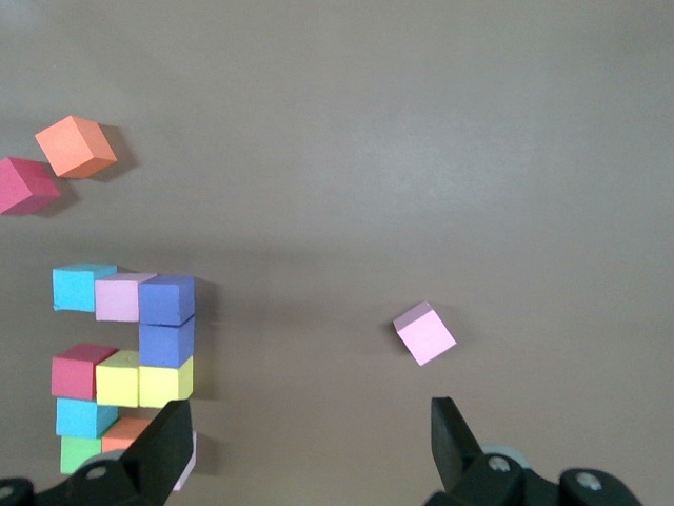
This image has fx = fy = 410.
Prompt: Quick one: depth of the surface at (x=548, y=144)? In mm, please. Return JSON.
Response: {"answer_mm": 586}

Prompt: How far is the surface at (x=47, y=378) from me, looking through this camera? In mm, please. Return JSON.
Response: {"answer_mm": 656}

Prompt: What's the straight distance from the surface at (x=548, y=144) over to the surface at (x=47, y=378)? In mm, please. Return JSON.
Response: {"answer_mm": 859}

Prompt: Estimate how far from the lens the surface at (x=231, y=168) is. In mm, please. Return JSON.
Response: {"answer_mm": 605}

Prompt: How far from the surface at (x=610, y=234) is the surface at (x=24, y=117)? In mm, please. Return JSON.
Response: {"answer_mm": 889}

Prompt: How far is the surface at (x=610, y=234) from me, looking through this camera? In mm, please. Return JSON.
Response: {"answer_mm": 598}

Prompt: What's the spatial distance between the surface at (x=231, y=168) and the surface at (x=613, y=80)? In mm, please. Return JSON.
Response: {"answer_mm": 562}

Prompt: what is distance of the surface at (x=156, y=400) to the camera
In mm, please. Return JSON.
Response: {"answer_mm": 590}

